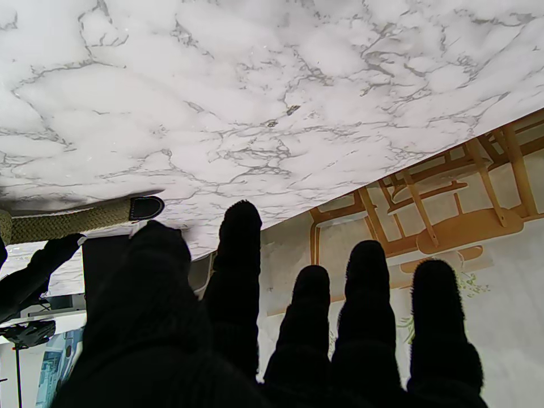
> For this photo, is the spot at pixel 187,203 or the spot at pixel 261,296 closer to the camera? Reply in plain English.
It's the spot at pixel 187,203.
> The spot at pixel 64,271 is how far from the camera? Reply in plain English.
642 millimeters.
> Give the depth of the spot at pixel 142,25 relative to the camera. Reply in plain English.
169 millimeters from the camera.
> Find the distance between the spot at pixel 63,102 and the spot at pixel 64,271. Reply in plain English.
555 millimeters
